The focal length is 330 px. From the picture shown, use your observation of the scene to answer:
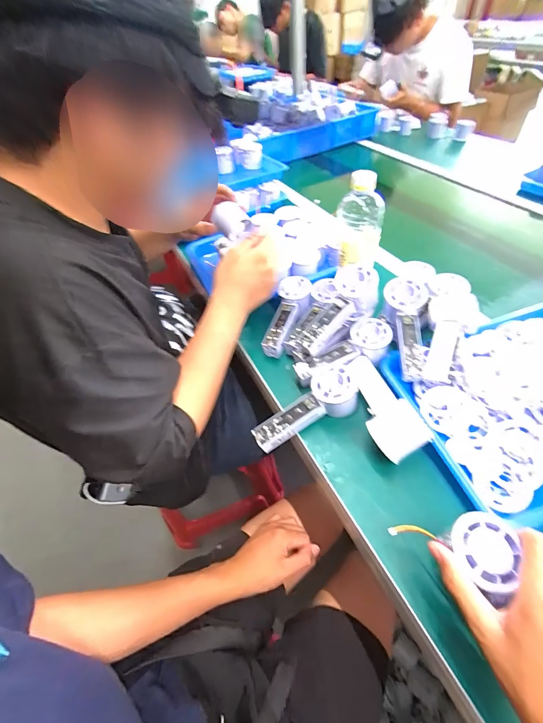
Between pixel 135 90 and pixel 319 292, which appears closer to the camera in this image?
pixel 135 90

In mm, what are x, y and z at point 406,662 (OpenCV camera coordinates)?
(319, 700, 791)

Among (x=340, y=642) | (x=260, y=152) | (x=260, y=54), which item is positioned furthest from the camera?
(x=260, y=54)

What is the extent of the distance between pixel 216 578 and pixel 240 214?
543 millimetres

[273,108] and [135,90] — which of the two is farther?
[273,108]

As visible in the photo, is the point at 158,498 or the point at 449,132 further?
the point at 449,132

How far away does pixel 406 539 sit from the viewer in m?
0.358

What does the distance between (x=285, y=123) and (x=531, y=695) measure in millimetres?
1438

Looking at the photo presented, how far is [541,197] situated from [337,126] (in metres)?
0.681

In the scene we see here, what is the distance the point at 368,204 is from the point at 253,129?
86.9 centimetres

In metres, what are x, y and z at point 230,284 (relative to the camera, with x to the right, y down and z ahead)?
(-0.061, -0.118, 0.484)

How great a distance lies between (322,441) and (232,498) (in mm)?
754

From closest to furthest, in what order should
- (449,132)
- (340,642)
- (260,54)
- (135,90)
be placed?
(135,90), (340,642), (449,132), (260,54)

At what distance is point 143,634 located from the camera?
39.7cm

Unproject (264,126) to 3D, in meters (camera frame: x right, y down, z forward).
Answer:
(-0.022, -0.862, 1.140)

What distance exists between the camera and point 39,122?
29.9cm

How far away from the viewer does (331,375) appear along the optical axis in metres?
0.431

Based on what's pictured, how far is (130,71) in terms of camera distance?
0.269 m

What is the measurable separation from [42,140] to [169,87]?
0.140 m

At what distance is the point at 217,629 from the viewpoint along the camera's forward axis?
46.0 centimetres

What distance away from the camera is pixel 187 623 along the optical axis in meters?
0.442

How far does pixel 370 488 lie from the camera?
40.1 centimetres

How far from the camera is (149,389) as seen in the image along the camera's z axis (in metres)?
0.366
